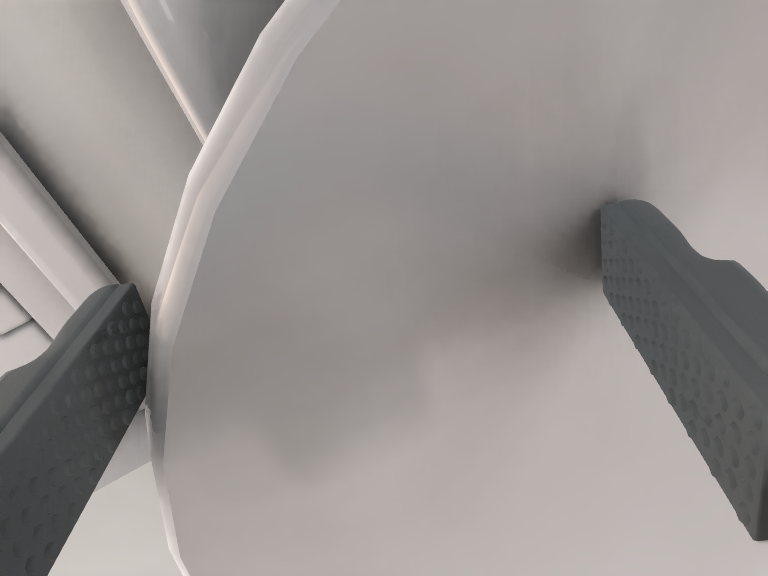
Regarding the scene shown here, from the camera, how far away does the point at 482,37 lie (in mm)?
108

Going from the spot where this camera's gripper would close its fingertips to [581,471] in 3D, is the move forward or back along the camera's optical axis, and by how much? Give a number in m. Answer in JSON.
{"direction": "forward", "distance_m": 0.037}

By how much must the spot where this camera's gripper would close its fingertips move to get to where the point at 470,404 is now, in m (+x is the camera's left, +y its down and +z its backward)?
(-0.024, 0.028, -0.005)

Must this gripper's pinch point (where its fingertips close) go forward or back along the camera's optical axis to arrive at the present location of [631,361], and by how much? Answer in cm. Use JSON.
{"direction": "forward", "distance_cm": 2.1}

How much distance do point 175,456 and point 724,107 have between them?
0.445 feet

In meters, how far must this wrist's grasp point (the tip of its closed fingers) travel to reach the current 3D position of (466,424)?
0.041

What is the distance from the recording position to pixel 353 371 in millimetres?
133

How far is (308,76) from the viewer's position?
0.100 m

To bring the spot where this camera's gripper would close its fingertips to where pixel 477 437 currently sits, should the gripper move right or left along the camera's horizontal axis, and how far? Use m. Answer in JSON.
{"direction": "right", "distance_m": 0.027}

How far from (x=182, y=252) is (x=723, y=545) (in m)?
0.239

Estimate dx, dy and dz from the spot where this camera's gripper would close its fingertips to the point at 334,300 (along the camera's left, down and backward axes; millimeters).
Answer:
(6, 2, 24)

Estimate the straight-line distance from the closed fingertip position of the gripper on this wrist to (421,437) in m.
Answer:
0.038

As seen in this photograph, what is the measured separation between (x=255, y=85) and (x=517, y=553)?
15.5 cm

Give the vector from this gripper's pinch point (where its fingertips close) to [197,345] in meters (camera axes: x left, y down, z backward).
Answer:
(0.030, 0.010, 0.031)

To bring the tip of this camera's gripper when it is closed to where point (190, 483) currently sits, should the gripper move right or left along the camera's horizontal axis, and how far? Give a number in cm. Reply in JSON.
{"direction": "left", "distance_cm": 3.6}

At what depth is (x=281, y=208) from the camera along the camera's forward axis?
4.30 inches

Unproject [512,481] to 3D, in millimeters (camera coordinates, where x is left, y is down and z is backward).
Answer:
(-35, 52, -173)

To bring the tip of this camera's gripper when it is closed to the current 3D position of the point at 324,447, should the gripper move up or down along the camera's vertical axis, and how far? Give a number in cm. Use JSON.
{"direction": "down", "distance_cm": 3.5}

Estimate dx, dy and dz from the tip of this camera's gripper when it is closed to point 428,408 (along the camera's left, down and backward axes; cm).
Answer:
(-1.4, 2.8, 0.0)

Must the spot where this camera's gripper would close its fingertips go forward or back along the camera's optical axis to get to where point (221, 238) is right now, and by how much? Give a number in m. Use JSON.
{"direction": "back", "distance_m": 0.039}
